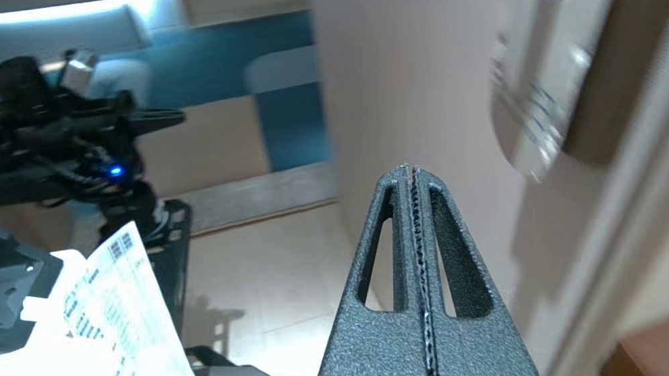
Input: So is the surface at column 605, row 185 further from the camera than 20 cm, would you say?
Output: yes
Input: Looking at this photo, would you say the surface at column 379, row 90 is nearer to the camera than the surface at column 235, row 11?
Output: yes
Input: Range to the surface at column 174, row 51?
Output: approx. 286.7 cm
Input: How much farther into the scene does the surface at column 353, row 21 lie than the surface at column 590, row 220?
Output: approx. 45.3 cm
Input: Camera distance of the surface at column 156, row 4?
Output: approx. 296.9 cm
Input: How far would I have to move to get from the surface at column 590, row 220 to the surface at column 353, row 21 in a straight line?
Output: approx. 57.1 cm
